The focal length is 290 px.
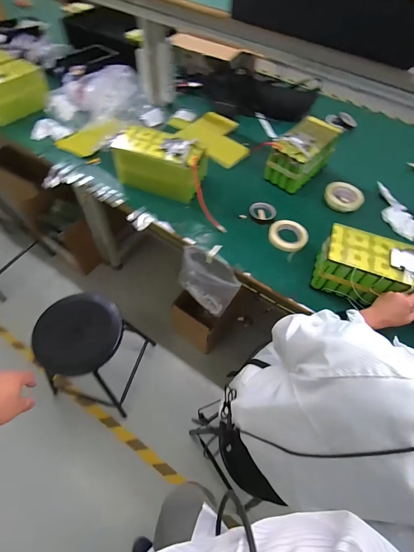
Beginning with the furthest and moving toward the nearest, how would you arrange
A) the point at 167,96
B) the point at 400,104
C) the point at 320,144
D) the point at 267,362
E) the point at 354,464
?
the point at 167,96 > the point at 400,104 > the point at 320,144 > the point at 267,362 > the point at 354,464

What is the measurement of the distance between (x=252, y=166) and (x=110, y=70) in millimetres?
665

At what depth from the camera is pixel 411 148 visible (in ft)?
3.85

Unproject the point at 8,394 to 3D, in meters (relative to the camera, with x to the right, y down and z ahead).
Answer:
(-0.294, 0.176, 0.433)

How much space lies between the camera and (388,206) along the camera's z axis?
3.316 feet

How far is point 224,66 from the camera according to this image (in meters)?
1.36

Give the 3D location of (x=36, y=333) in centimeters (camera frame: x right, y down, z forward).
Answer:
(-58.0, 19.6, 99.1)

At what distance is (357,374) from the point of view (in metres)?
0.48

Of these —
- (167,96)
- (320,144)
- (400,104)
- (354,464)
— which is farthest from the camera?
(167,96)

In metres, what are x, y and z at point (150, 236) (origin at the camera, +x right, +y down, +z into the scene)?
(-0.307, -0.216, 1.590)

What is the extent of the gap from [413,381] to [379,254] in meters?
0.36

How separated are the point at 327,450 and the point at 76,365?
80.2cm

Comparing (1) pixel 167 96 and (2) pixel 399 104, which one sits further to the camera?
(1) pixel 167 96

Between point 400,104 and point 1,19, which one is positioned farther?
point 1,19

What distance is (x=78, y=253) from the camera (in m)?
1.52

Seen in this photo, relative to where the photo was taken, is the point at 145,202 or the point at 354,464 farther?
the point at 145,202

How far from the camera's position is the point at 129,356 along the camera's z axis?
123.4 centimetres

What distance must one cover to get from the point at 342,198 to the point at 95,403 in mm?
1296

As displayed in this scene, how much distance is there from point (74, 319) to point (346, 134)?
4.585ft

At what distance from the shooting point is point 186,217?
1003 millimetres

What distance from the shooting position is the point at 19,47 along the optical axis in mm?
1449

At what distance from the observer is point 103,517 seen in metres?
1.11

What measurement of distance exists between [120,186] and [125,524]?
49.54 inches
